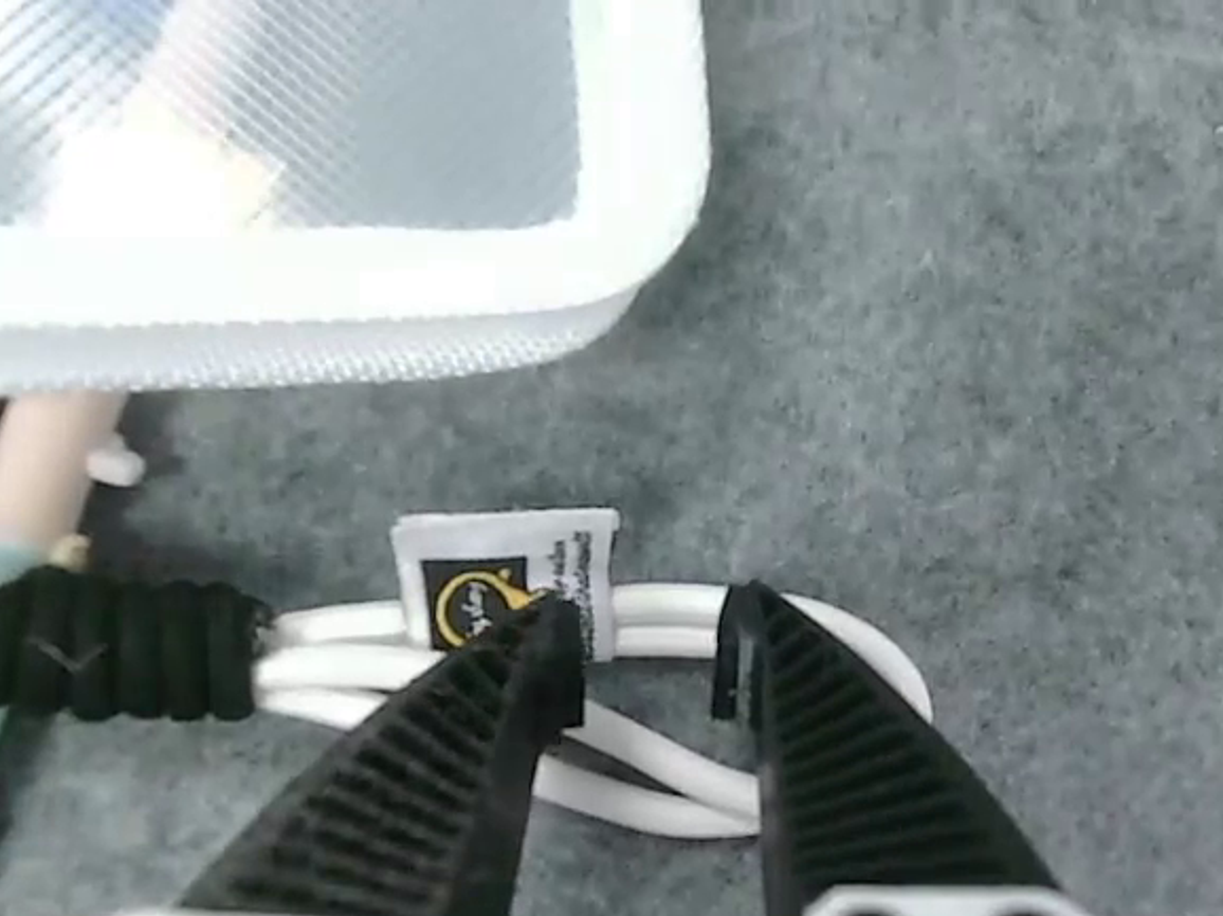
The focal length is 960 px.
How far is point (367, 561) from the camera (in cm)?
13.3
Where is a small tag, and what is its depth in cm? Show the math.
Location: (475, 570)
Edge pixels: (401, 574), (610, 584)
Size in pixels = √((610 - 401)² + (584 - 574)²) = 209 px
True size ≈ 2.8 cm
Distance = focal length · true size / size in pixels = 960 · 2.8 / 209 = 12.9 cm
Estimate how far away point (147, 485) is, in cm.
13.0
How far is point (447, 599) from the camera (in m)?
0.131
